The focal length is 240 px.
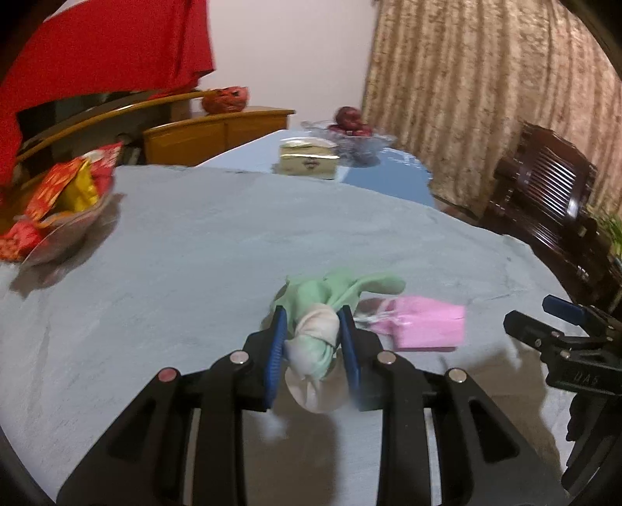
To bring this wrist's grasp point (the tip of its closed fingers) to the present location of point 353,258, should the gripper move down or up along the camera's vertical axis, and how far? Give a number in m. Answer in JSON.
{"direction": "up", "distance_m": 0.031}

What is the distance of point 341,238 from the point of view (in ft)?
1.013

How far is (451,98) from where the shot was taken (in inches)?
57.63

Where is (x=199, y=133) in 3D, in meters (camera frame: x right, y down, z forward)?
(-0.519, -0.555, 0.899)

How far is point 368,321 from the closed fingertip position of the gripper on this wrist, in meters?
0.086

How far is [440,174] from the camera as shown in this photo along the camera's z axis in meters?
1.861

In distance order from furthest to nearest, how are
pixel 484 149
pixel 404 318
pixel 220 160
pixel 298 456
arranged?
pixel 484 149, pixel 220 160, pixel 404 318, pixel 298 456

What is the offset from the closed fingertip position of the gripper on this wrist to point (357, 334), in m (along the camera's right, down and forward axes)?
(0.019, -0.002, -0.036)

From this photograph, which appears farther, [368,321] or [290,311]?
[368,321]

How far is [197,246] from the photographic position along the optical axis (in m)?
0.270

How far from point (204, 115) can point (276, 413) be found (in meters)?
1.295

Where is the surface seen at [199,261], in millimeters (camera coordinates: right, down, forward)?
(-129, 7, 250)

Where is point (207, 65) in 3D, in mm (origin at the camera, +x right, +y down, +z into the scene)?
(-502, -900, 776)

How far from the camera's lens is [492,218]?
38.98 inches

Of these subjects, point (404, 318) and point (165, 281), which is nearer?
point (404, 318)

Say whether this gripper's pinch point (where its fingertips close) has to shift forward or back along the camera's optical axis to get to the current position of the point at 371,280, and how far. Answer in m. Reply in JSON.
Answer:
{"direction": "forward", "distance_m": 0.020}

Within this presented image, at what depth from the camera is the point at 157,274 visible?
0.741ft

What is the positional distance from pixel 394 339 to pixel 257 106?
5.156 ft

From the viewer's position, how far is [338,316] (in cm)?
11.4

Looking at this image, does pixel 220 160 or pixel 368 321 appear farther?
pixel 220 160

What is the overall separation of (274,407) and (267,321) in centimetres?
7.7

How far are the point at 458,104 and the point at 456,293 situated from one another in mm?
2080

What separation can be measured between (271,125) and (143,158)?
0.710 m

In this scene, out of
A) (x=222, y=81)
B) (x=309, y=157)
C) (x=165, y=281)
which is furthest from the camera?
(x=222, y=81)

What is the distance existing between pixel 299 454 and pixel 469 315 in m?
0.220

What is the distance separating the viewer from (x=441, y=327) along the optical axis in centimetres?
19.1

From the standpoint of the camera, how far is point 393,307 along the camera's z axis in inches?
7.78
